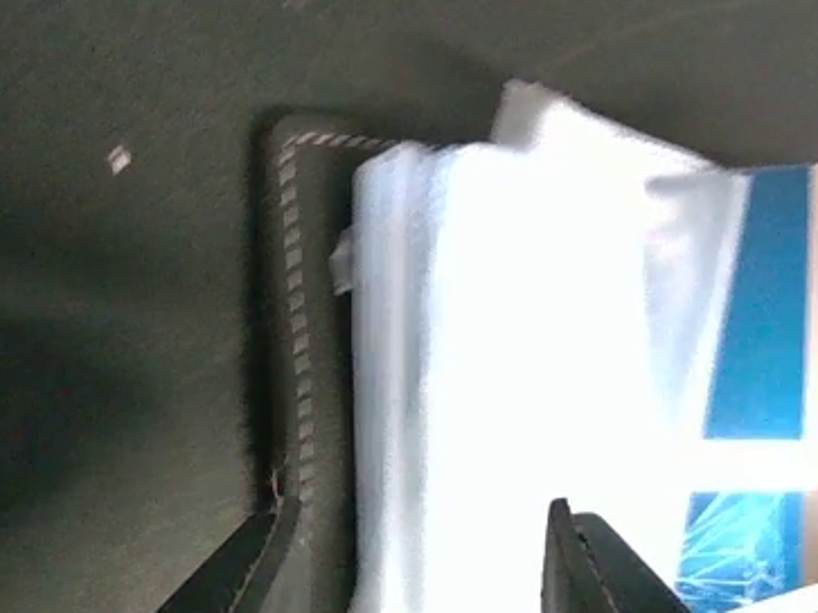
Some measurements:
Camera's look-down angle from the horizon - 51°
